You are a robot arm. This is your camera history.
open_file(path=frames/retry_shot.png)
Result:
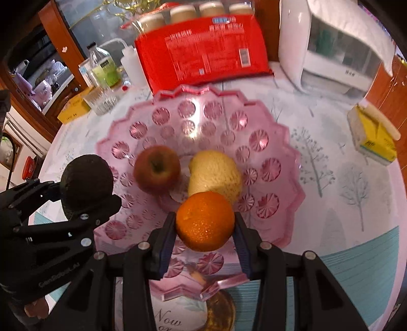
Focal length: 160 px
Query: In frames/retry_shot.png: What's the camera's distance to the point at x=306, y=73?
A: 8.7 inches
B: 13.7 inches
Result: A: 8.7 inches
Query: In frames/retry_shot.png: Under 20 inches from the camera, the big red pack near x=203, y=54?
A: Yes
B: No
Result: A: Yes
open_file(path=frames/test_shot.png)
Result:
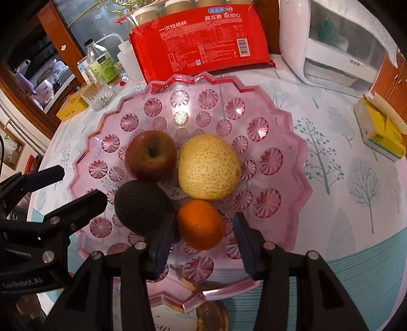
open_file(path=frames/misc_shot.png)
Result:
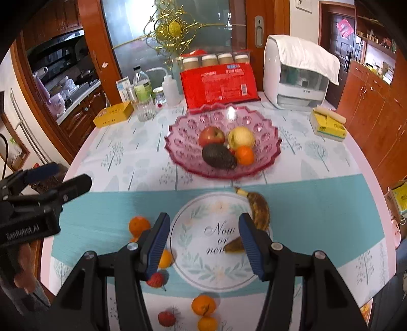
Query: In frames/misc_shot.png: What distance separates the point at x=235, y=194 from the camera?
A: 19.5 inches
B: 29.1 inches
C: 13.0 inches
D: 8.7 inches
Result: C: 13.0 inches
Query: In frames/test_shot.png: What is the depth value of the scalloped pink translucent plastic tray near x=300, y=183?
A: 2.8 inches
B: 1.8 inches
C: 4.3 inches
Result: C: 4.3 inches
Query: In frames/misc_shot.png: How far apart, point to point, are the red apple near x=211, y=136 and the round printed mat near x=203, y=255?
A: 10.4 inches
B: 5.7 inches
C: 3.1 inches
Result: A: 10.4 inches
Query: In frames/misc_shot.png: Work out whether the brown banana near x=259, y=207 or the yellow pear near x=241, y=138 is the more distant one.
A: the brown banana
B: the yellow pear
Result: B: the yellow pear
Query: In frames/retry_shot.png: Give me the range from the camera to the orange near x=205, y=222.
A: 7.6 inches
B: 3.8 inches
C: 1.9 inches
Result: B: 3.8 inches
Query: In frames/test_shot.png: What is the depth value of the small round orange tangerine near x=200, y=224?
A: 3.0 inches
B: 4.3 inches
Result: B: 4.3 inches
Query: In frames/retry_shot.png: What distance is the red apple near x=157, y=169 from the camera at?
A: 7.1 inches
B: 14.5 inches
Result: A: 7.1 inches
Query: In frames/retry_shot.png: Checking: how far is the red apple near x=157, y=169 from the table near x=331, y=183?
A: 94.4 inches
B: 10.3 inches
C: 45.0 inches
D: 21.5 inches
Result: B: 10.3 inches
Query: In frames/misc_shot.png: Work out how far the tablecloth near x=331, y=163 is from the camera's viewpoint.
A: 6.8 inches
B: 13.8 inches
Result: B: 13.8 inches
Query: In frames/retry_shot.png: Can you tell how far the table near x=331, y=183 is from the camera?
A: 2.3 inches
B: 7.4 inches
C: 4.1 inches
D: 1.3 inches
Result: B: 7.4 inches
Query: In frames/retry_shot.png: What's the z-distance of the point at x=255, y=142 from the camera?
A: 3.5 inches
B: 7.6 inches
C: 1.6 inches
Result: B: 7.6 inches
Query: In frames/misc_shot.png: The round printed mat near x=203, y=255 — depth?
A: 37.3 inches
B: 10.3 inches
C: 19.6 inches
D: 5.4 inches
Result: B: 10.3 inches
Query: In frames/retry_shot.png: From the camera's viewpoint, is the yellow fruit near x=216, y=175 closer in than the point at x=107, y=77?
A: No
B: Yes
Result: B: Yes
